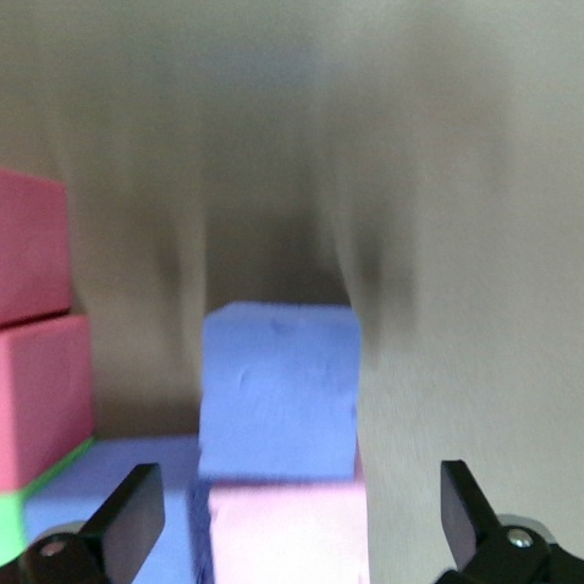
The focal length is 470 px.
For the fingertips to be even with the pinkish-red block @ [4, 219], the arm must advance three centimetres.
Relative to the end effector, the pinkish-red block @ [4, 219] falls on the left.
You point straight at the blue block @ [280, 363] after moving one centimetre left and four centimetres up.
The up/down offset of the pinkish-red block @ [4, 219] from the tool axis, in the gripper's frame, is nine centimetres up.
